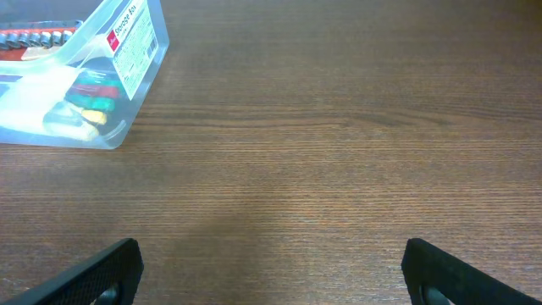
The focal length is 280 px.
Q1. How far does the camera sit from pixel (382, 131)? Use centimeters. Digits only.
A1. 25.5

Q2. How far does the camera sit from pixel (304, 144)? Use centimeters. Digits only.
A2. 24.6

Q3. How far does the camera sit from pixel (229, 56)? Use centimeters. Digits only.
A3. 31.6

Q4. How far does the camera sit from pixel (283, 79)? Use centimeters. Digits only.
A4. 29.5

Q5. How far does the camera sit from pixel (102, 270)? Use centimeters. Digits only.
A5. 7.4

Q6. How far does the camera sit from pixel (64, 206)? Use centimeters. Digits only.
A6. 21.0

